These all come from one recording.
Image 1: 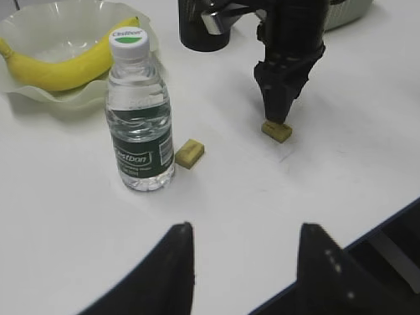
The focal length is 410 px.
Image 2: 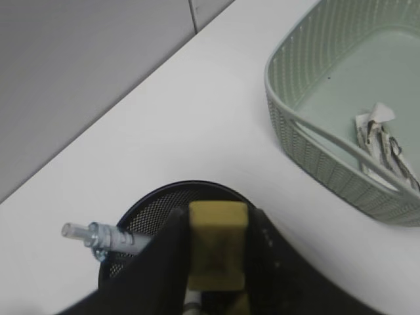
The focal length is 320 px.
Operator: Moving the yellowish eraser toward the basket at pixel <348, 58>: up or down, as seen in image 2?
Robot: Up
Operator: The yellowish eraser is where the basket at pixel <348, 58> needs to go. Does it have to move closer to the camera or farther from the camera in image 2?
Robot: Closer
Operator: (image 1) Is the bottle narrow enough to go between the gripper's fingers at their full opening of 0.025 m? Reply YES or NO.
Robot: NO
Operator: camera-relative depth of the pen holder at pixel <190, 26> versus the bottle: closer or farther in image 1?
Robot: Farther
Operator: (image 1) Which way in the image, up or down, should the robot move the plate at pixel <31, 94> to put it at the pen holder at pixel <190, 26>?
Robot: Up
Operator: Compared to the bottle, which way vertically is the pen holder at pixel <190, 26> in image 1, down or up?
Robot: Up
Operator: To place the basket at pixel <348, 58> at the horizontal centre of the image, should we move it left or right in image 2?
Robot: Left
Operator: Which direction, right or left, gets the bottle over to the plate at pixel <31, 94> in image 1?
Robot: Left
